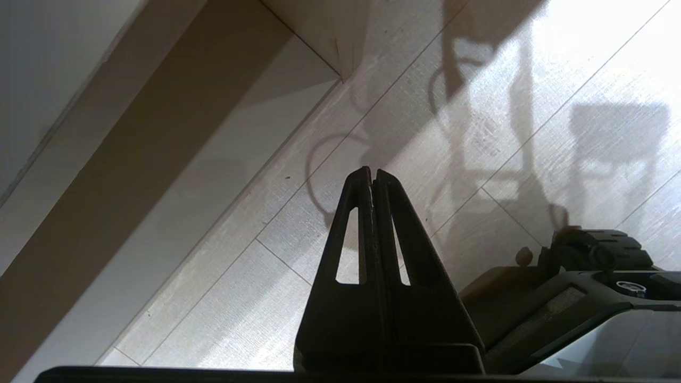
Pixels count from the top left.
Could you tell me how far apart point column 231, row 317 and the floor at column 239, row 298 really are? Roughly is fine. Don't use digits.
thirty-nine millimetres
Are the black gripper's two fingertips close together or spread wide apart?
The two fingertips are close together.
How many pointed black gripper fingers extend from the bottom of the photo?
There are two pointed black gripper fingers.
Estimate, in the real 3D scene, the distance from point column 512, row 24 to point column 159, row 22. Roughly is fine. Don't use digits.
five hundred ten millimetres
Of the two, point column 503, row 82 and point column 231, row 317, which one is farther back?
point column 231, row 317
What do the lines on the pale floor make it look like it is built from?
The thin dark lines make the floor look like it is built from long planks.
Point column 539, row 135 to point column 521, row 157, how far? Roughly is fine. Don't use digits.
thirty-nine millimetres
